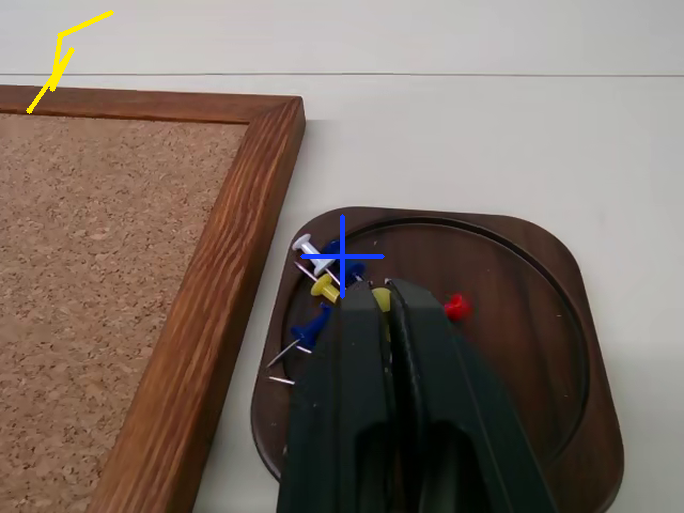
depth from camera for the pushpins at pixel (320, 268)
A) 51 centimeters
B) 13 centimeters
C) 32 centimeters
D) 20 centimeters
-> B) 13 centimeters
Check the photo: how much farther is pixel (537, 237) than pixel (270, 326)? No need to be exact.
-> 2 centimeters.
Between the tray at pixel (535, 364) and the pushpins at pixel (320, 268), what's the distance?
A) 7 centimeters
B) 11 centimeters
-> A) 7 centimeters
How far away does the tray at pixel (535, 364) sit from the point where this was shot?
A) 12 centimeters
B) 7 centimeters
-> A) 12 centimeters
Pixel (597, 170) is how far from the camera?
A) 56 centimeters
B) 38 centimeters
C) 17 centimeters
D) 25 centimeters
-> C) 17 centimeters
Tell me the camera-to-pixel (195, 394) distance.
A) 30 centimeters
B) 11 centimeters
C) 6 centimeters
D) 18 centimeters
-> B) 11 centimeters
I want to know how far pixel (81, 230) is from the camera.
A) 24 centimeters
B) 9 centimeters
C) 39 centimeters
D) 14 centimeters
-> D) 14 centimeters
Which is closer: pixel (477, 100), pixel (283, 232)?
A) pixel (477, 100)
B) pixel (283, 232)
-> B) pixel (283, 232)
